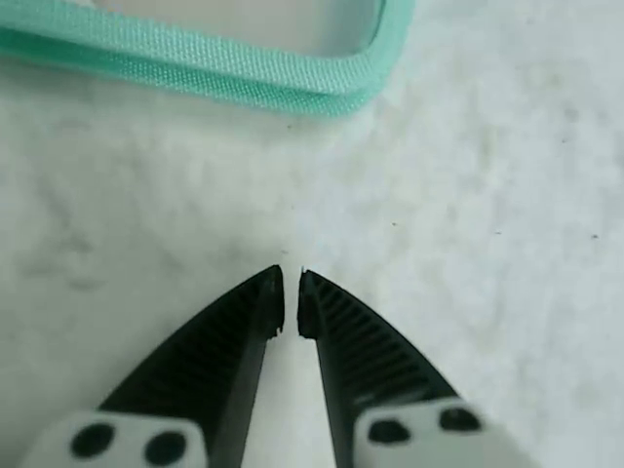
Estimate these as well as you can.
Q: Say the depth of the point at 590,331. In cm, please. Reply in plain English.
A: 18.3 centimeters, roughly.
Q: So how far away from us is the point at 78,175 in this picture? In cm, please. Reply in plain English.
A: It's 16.2 centimeters away.
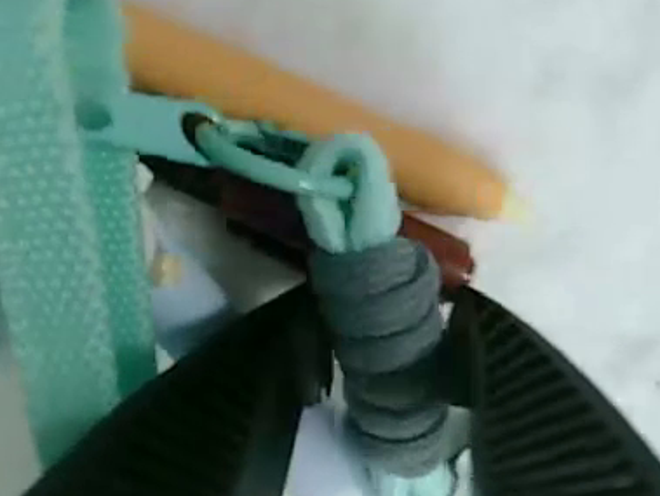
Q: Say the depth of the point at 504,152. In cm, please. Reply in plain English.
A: 13.6 centimeters, roughly.
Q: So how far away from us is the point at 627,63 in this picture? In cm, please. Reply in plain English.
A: It's 13.0 centimeters away.
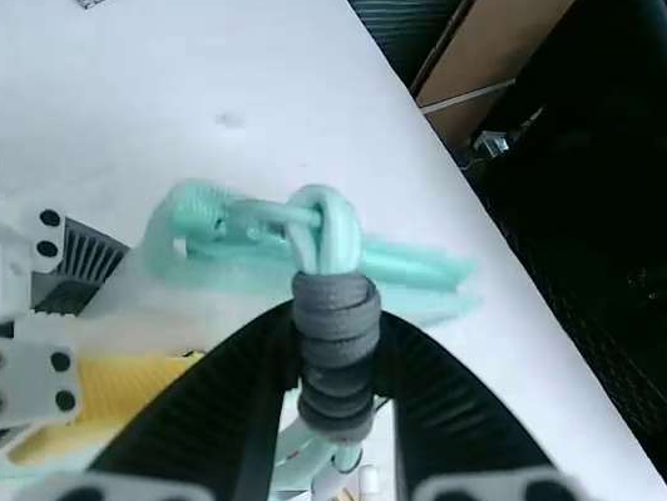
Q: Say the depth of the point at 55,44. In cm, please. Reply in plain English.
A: 39.7 centimeters, roughly.
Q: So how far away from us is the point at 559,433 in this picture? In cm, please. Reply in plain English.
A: It's 43.4 centimeters away.
